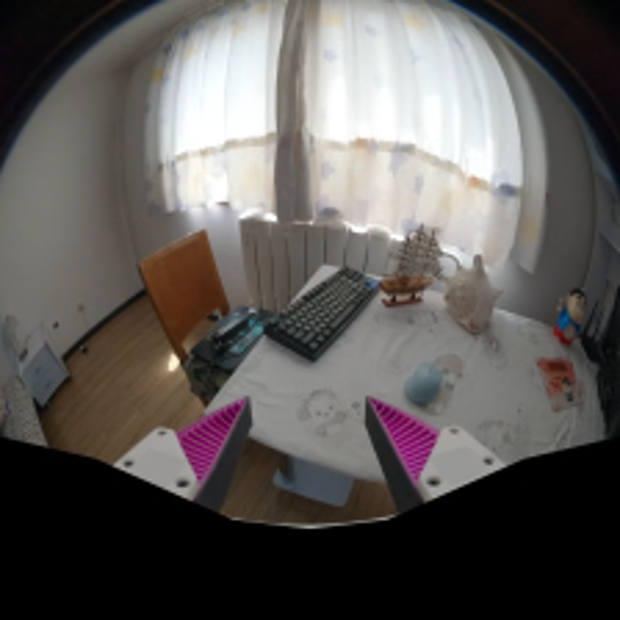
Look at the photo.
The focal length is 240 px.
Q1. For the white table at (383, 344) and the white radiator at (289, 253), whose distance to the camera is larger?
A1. The white radiator

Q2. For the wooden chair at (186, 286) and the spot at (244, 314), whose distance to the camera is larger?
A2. The spot at (244, 314)

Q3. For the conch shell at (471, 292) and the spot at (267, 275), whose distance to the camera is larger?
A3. The spot at (267, 275)

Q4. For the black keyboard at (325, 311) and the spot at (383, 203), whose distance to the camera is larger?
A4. The spot at (383, 203)

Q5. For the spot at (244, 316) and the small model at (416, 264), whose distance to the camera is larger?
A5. The spot at (244, 316)

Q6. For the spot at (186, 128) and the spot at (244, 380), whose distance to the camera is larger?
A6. The spot at (186, 128)

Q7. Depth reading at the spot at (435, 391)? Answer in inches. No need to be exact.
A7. 15 in

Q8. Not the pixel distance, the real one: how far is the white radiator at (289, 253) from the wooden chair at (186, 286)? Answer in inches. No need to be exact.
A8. 18 in

